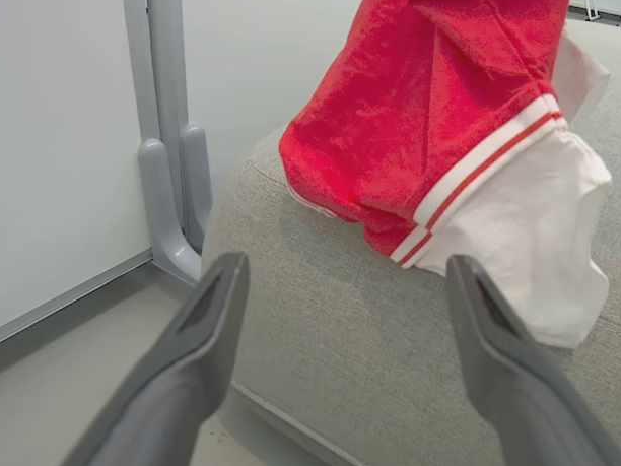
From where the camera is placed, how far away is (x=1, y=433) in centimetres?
50.1

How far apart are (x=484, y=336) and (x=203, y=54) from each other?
647 millimetres

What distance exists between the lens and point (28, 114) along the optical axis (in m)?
0.502

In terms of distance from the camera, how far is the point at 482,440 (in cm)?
31.8

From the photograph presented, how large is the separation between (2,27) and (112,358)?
36.8 cm

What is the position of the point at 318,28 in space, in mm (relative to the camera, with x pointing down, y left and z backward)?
(-338, -14, -828)

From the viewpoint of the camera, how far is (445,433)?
334mm

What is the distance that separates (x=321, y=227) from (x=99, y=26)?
0.355 m

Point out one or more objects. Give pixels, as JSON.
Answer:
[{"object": "red garment", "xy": [433, 77]}]

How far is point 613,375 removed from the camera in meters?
0.270

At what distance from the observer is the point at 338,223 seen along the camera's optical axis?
36.0 cm

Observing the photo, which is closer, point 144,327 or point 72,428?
point 72,428

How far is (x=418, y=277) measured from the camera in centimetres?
32.7

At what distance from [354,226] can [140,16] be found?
1.284 ft

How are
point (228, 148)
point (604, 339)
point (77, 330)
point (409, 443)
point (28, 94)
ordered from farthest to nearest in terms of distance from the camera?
point (228, 148) > point (77, 330) > point (28, 94) > point (409, 443) > point (604, 339)

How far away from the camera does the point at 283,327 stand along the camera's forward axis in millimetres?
396

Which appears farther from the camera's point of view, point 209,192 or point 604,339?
point 209,192

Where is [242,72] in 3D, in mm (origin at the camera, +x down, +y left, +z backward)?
(-232, 97, -727)
